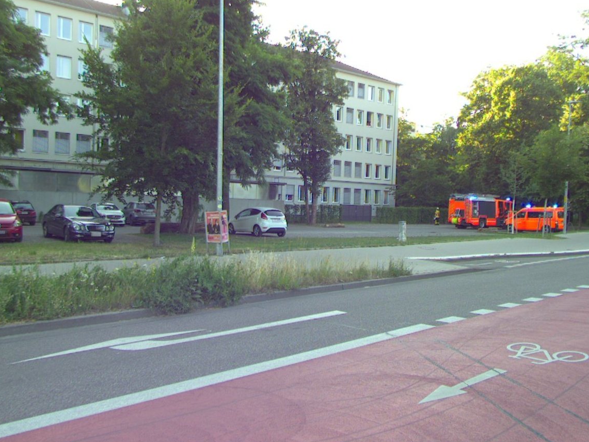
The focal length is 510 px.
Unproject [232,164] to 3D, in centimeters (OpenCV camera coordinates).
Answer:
(-293, -253, 2383)

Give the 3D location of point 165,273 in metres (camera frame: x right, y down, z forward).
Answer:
(-2.05, 0.80, 7.99)

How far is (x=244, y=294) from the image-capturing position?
29.3 feet

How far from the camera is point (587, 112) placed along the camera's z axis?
50.6m

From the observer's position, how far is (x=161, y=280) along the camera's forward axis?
26.6ft

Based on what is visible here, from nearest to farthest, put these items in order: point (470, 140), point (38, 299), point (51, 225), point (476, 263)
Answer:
point (38, 299) < point (476, 263) < point (51, 225) < point (470, 140)

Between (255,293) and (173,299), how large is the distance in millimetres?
1756

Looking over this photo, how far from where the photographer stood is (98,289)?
7.88 metres

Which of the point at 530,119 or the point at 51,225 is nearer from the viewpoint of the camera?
the point at 51,225

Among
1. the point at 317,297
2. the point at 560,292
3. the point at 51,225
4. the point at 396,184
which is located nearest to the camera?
the point at 317,297

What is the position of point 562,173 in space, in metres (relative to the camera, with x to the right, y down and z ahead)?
(15.30, -2.64, 30.68)

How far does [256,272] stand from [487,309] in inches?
156

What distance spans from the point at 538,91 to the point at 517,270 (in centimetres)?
4951

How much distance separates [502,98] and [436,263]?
52.9 m

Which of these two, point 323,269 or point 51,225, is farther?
point 51,225

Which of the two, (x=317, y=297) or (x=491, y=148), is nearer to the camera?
(x=317, y=297)

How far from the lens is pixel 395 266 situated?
12.4 meters

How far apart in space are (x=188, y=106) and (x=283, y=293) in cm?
849

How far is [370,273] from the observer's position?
472 inches

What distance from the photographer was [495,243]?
2366cm

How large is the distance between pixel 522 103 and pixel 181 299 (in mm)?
57749

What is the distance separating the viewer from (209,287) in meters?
8.48

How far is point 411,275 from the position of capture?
41.5 ft
